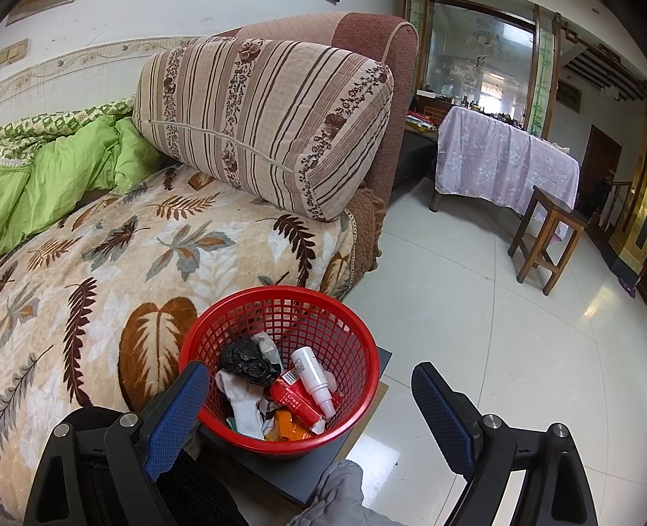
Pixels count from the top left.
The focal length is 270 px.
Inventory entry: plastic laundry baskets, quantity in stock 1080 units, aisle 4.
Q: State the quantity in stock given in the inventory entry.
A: 1080 units
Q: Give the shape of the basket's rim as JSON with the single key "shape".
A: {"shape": "round"}
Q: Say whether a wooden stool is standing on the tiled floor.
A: Yes, it is.
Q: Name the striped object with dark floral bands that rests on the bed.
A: A pillow
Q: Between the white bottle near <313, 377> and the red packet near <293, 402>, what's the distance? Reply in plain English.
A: Around 0.045 m.
